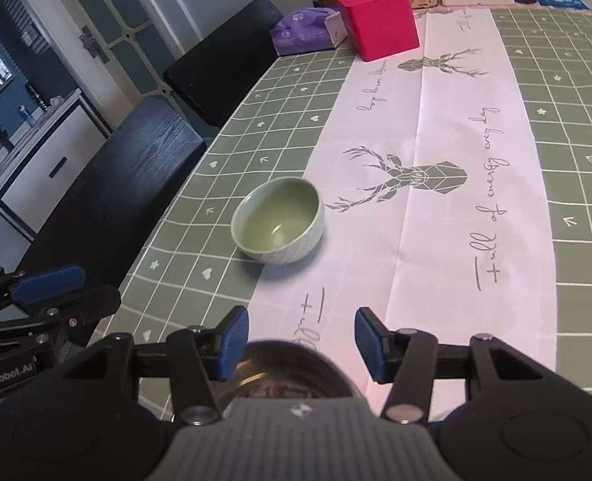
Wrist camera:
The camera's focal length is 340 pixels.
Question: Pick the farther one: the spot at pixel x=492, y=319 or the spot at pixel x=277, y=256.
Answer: The spot at pixel x=277, y=256

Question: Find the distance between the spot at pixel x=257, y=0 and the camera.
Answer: About 75.6 centimeters

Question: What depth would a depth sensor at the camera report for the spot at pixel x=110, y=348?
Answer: About 7.9 centimeters

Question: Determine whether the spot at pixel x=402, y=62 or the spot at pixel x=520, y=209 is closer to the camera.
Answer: The spot at pixel x=520, y=209

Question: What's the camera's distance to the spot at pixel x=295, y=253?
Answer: About 33.4 centimeters

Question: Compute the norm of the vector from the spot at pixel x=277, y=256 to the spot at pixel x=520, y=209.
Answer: About 25.1 centimeters

